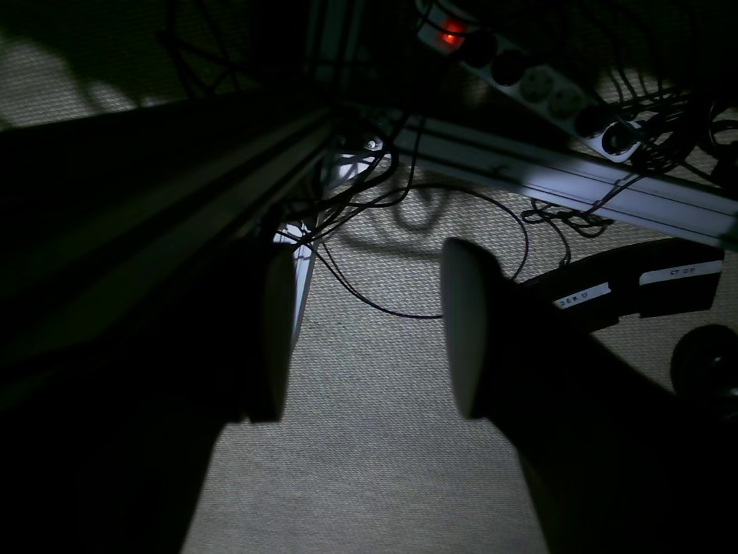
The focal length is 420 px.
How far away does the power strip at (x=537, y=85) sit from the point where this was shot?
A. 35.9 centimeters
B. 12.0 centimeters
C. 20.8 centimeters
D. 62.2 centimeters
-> D
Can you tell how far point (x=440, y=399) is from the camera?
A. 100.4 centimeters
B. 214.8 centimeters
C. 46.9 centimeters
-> A
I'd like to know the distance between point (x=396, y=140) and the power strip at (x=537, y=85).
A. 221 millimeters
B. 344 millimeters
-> A
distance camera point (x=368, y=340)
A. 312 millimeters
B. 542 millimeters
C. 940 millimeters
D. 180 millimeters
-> C
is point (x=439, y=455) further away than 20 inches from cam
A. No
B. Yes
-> B
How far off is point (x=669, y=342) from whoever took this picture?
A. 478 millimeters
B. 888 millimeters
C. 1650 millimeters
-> B
